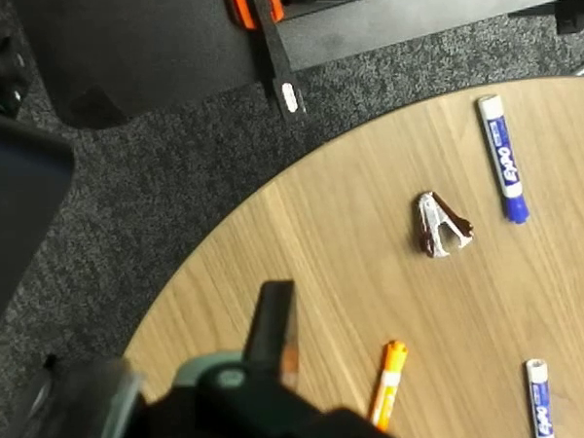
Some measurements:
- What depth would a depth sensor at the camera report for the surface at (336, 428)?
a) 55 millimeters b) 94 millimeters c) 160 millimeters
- b
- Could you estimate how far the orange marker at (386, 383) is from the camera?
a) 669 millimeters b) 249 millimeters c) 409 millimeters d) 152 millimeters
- a
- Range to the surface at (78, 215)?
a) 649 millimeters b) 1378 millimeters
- b
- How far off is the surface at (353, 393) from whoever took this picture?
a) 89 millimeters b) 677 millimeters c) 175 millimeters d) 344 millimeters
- b
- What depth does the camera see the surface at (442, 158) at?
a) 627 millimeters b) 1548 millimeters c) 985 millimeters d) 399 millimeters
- a
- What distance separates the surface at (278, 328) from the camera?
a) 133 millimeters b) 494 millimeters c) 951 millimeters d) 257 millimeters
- a
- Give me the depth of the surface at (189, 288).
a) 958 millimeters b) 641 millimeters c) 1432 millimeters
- b
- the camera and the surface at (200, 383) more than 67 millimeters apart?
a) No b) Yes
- b
